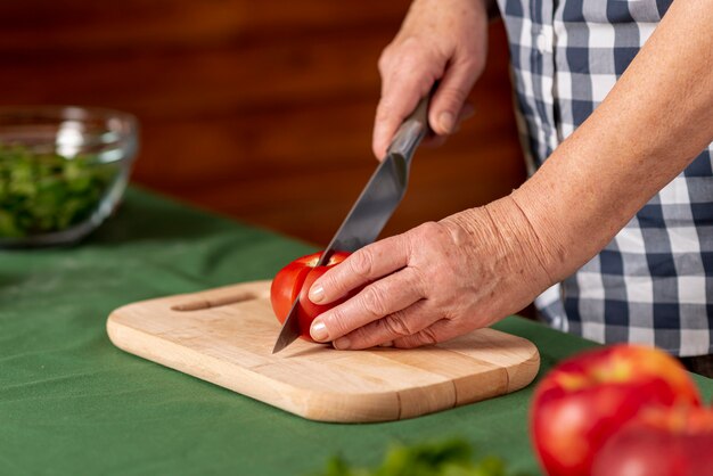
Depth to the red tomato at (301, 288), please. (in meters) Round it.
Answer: 1.1 m
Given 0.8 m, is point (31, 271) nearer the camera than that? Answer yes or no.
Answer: no
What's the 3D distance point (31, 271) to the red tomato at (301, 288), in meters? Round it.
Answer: 0.4 m
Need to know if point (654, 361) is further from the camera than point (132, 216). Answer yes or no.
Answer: no
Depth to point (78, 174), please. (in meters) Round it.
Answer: 1.5 m
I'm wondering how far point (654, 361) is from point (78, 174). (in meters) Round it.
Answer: 0.8 m
